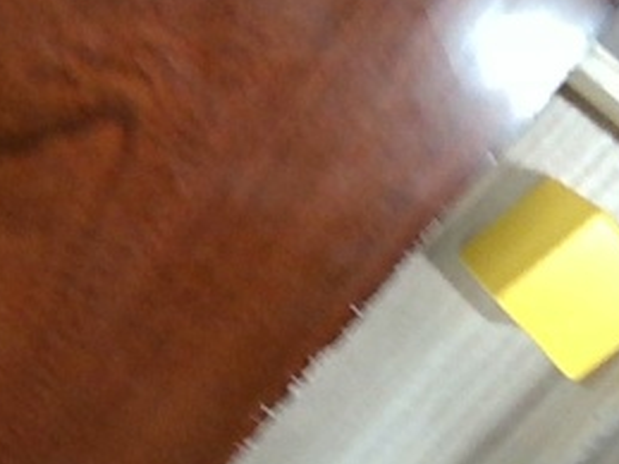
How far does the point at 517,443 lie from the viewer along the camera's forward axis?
42.1 centimetres

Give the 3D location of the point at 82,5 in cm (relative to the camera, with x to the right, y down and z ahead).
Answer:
(-6.6, -6.6, 26.4)

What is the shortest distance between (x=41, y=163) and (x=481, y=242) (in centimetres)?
18.9

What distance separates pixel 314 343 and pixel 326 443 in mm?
129

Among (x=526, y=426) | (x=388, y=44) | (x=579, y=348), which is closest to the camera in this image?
(x=388, y=44)

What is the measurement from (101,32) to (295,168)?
0.071 metres

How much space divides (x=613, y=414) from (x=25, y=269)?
242mm

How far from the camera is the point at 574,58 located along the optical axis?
286 mm

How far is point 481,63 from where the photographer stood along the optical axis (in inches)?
11.15

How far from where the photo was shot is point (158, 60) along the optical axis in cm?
27.1

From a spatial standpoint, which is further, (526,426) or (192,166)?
(526,426)

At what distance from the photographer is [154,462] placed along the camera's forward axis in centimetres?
31.1

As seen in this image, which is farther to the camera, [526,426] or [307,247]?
[526,426]

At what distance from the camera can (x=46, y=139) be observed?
274mm

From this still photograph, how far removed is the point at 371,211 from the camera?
0.293 metres

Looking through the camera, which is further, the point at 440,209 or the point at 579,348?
the point at 579,348

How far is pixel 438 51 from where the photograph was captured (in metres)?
0.281

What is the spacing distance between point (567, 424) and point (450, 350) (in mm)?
55

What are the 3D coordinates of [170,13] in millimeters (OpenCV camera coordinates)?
(-41, -64, 267)

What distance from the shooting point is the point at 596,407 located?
39.9 cm

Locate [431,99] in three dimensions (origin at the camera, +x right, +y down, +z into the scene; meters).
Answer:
(0.035, -0.039, 0.284)

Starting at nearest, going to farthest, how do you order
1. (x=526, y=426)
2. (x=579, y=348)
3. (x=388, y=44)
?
(x=388, y=44)
(x=579, y=348)
(x=526, y=426)

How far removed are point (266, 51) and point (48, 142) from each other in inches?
2.78
